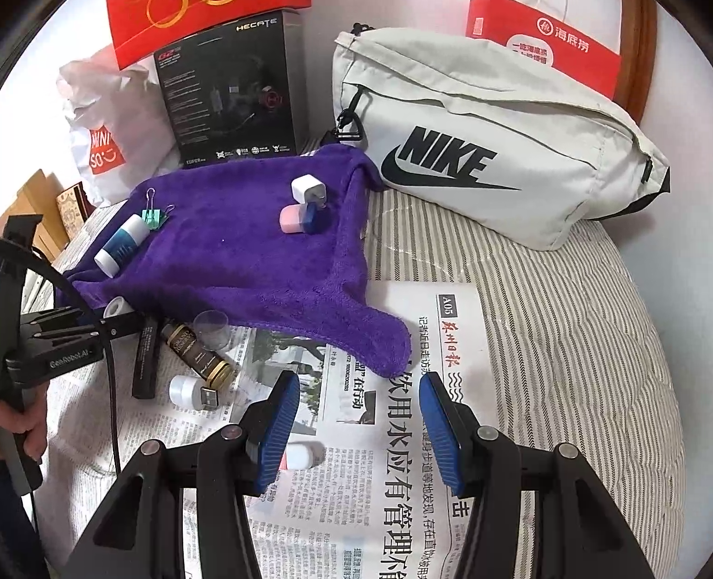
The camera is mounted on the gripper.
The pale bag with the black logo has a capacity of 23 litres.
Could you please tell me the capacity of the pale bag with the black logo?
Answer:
The bag has a capacity of 23 litres.
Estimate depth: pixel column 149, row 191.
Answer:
12.5in
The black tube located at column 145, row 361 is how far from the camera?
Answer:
6.9in
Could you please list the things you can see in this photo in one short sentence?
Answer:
I can see a bag, a purple cloth, a newspaper, a black box, shopping bags, a binder clip, several small bottles and blocks, and gripper parts with a hand.
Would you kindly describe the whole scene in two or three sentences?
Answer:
A striped fabric surface is partly covered by a printed newspaper and a rumpled purple cloth, with small bottles, blocks and a clip scattered on them. Behind these are a pale bag, a black box and some shopping bags. Two black gripper jaws with blue pads reach in from the bottom, and a hand holds another black device at the left.
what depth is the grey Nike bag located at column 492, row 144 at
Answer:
8.3in
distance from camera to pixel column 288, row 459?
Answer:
5.4in
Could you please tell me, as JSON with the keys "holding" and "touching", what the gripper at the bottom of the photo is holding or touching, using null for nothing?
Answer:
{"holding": null, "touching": null}
